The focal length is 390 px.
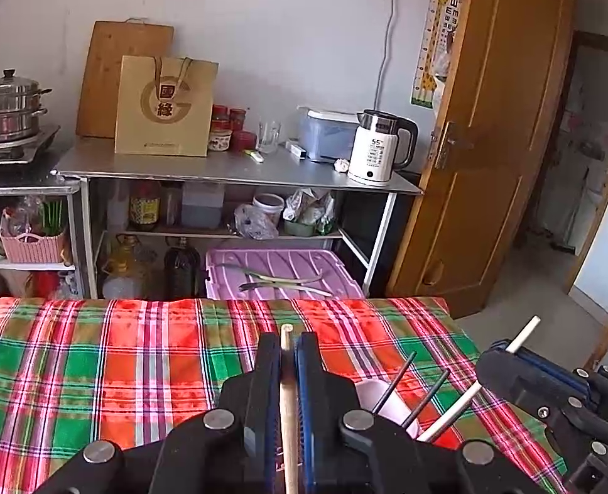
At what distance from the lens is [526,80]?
1.318m

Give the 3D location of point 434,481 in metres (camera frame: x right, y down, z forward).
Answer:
(0.027, 0.048, 0.065)

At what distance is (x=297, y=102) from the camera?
4.872ft

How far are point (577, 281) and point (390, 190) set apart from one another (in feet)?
7.203

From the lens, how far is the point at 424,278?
1.608 meters

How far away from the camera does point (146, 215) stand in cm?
135.7

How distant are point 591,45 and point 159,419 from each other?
3493 mm

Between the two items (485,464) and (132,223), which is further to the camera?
(132,223)

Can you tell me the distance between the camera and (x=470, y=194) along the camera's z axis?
1478 mm

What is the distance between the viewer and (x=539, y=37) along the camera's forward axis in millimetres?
1239

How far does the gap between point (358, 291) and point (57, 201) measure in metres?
1.061

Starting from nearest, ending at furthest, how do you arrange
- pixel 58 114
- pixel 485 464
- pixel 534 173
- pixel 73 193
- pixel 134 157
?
pixel 485 464 < pixel 73 193 < pixel 134 157 < pixel 58 114 < pixel 534 173

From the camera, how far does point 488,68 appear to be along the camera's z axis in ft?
3.947

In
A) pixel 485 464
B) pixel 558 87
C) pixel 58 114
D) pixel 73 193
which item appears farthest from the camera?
pixel 558 87

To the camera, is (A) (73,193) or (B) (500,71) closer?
(A) (73,193)

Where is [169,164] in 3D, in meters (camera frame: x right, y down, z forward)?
(-0.405, -0.250, 1.102)

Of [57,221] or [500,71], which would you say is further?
[500,71]

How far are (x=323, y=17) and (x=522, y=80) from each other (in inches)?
34.01

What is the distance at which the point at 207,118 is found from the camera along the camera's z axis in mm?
1164

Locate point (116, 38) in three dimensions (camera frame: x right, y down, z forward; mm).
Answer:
(-662, -743, 1112)

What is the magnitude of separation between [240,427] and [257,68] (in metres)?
1.492

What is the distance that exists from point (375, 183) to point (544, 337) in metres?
1.563

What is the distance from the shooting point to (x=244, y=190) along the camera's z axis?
155.8 centimetres
